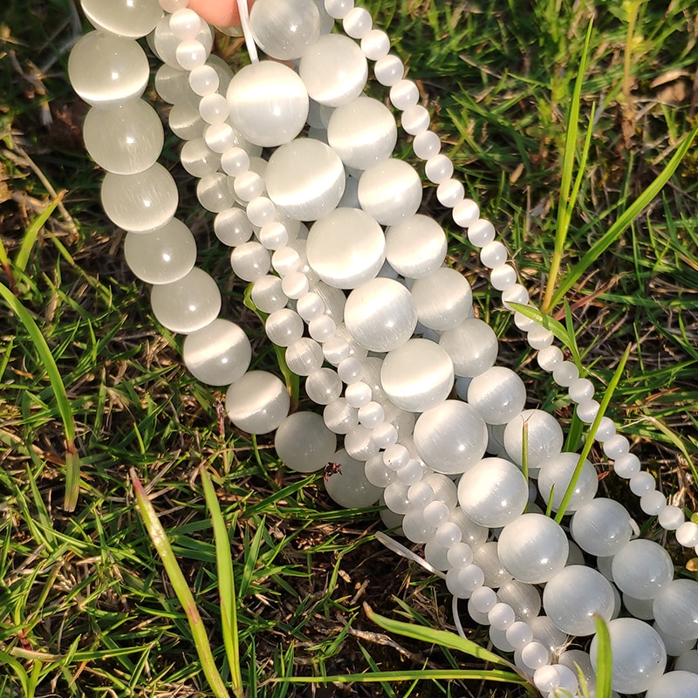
The real width of the moonstone bead near (268, 103) is roughly 12 mm.
The segment joining the green grass blade near (591, 432) and the moonstone bead near (268, 103) has a length of 69 mm.
